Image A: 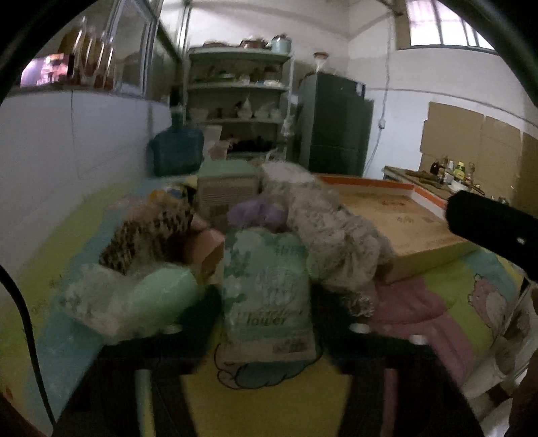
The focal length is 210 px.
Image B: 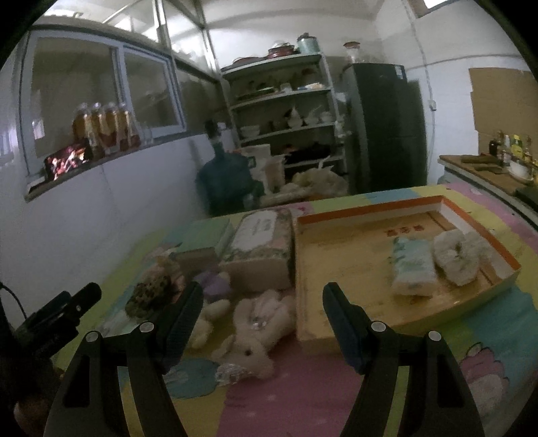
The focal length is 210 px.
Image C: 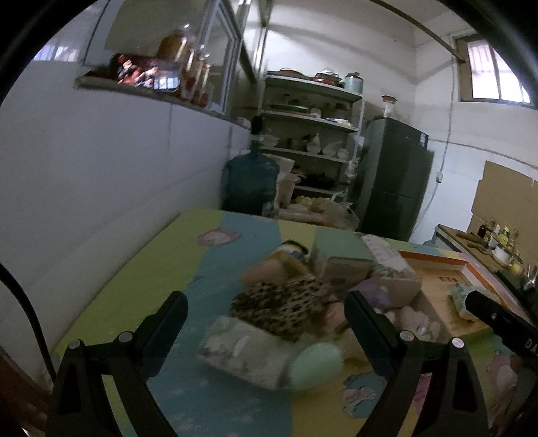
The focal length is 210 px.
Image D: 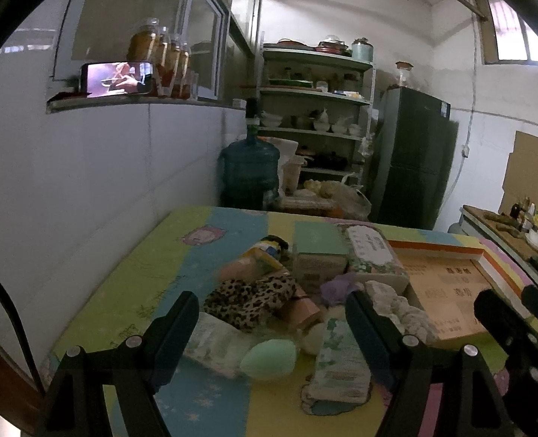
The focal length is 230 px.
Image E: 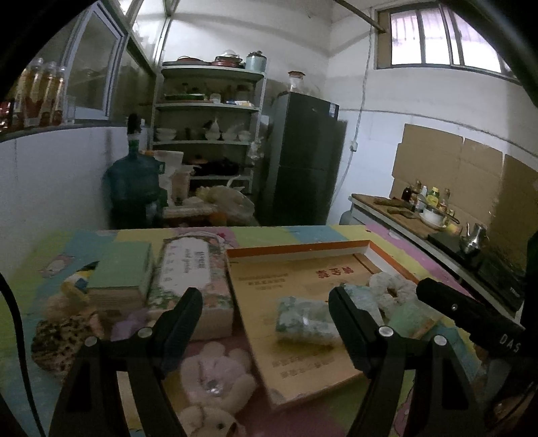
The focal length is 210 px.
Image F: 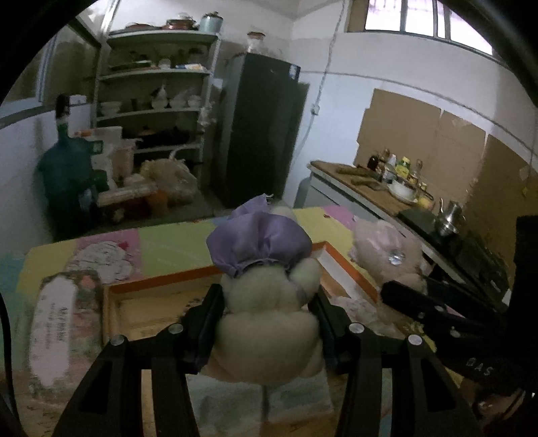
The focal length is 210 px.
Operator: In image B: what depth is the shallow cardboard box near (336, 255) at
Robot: 283 millimeters
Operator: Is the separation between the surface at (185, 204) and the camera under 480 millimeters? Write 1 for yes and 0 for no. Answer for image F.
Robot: 0
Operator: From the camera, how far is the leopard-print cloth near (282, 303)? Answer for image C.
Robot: 208 millimeters
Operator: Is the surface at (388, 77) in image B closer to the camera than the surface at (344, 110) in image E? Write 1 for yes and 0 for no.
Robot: 1
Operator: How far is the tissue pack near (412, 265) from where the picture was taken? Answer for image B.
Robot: 185 millimeters
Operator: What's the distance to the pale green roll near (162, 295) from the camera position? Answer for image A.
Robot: 105 millimeters
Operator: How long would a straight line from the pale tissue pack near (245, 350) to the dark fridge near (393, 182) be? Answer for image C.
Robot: 2103 millimeters
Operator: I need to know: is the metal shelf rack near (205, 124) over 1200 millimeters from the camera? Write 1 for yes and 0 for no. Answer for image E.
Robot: 1
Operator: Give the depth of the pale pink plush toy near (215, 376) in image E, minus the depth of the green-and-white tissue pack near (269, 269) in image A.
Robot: 23 millimeters
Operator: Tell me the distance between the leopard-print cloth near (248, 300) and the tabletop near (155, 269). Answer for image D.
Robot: 181 millimeters
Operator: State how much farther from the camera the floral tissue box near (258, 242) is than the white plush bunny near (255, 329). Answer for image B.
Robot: 78 millimeters
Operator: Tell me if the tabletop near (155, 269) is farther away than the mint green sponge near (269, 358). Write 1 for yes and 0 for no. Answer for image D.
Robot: 1
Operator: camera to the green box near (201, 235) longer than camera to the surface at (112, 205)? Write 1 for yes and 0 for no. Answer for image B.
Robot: 0
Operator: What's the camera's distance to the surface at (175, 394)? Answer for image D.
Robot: 158 millimeters
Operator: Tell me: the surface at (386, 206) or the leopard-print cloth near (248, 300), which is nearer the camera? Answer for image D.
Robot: the leopard-print cloth near (248, 300)
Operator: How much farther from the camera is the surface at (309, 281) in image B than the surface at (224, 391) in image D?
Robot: 83 millimeters
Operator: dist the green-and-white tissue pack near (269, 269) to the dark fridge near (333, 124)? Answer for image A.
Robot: 2044 millimeters
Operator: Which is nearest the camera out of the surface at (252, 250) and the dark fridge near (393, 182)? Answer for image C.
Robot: the surface at (252, 250)
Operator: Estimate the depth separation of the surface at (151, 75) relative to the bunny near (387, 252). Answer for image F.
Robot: 985 millimeters
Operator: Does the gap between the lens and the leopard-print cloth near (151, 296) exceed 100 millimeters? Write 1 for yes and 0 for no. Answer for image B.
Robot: 1
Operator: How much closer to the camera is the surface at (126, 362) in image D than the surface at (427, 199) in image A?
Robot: 305 millimeters
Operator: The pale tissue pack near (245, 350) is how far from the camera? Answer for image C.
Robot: 158 millimeters
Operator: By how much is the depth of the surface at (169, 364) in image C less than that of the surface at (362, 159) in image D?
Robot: 1768 millimeters
